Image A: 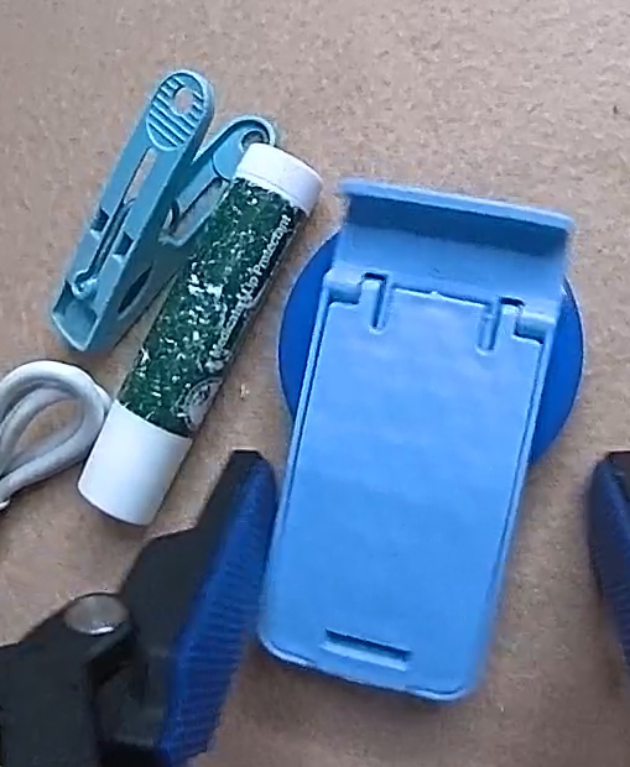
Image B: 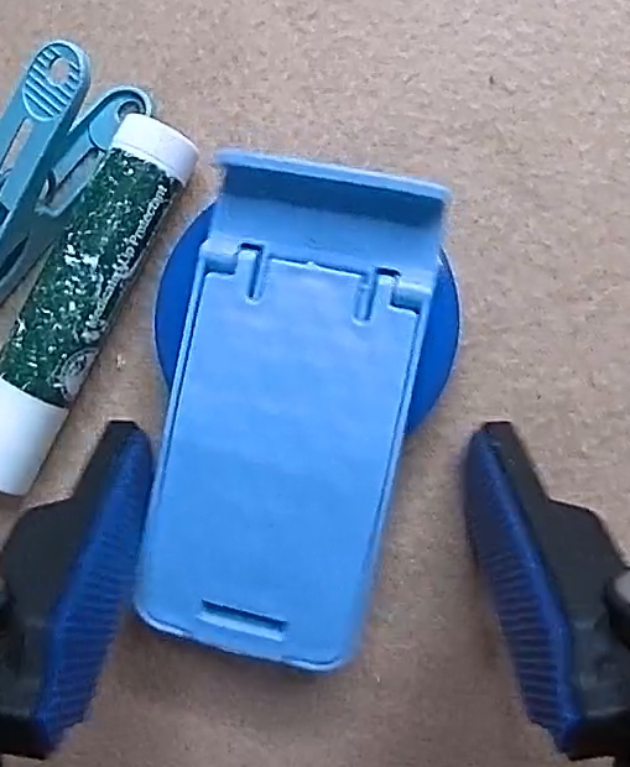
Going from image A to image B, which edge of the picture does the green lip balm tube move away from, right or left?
right
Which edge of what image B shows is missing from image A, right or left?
right
